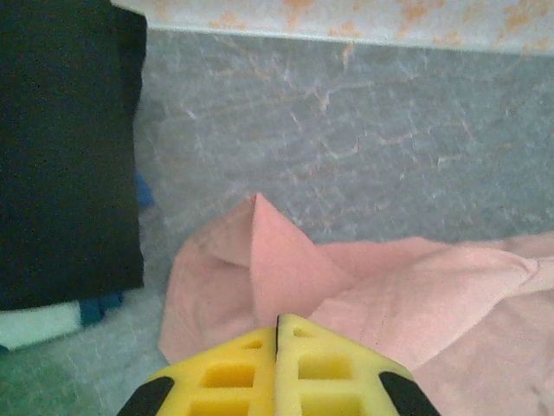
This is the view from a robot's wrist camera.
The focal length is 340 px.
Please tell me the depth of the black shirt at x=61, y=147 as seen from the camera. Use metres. It's about 0.177 metres away.
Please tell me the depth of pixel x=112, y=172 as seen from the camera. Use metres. It's about 0.190 metres away.
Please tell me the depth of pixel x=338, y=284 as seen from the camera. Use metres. It's about 0.287 metres away.
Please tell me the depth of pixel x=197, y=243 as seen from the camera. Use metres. It's about 0.280 metres away.
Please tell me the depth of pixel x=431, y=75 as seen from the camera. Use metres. It's about 0.397 metres away.
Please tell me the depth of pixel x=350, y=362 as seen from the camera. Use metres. It's about 0.066 metres away.
